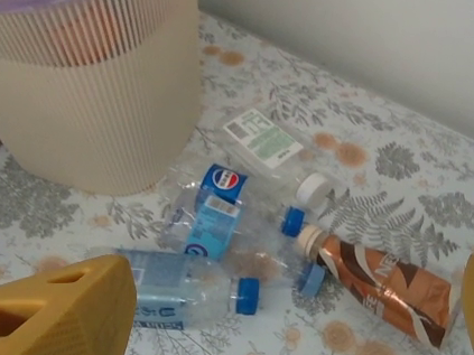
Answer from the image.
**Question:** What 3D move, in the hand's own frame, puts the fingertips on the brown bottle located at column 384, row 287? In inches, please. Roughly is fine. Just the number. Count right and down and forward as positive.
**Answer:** 3, 9, 9

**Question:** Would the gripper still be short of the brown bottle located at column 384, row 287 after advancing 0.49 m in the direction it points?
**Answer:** no

